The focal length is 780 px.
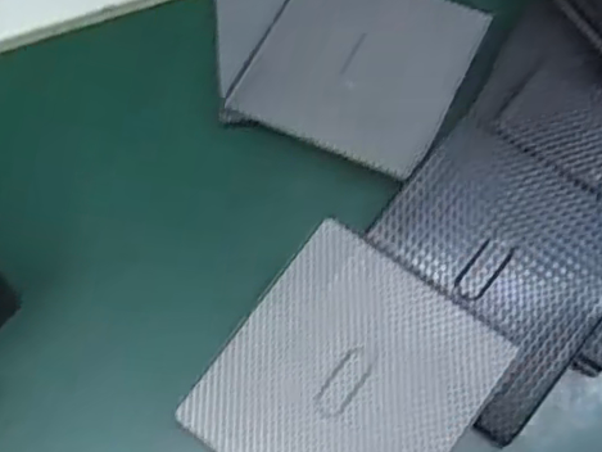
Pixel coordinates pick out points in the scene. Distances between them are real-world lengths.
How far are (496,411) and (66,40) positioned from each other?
10.87 inches

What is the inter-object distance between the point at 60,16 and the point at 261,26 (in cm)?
10.7

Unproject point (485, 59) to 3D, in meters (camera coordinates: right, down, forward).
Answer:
(0.089, -0.080, 0.384)

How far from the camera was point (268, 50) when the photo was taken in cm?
39.0

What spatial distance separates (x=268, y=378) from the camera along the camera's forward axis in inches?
12.78

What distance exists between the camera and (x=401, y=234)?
1.120ft

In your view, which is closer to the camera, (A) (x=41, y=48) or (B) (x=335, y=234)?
(B) (x=335, y=234)

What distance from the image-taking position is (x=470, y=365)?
323 mm

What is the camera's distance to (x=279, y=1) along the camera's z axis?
0.402 m

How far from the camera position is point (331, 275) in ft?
1.107

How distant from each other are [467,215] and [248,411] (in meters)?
0.127

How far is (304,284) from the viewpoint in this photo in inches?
13.25

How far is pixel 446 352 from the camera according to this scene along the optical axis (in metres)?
0.325

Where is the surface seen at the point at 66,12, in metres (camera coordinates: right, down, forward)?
(-0.124, -0.113, 0.405)

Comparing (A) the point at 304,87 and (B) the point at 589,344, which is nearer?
(B) the point at 589,344

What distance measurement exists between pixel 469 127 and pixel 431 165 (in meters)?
0.028

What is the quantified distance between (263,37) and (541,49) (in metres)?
0.134

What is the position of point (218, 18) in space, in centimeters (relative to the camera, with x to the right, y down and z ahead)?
(-4.3, -10.7, 40.1)

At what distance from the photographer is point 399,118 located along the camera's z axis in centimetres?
37.2

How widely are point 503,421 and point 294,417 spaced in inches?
3.32
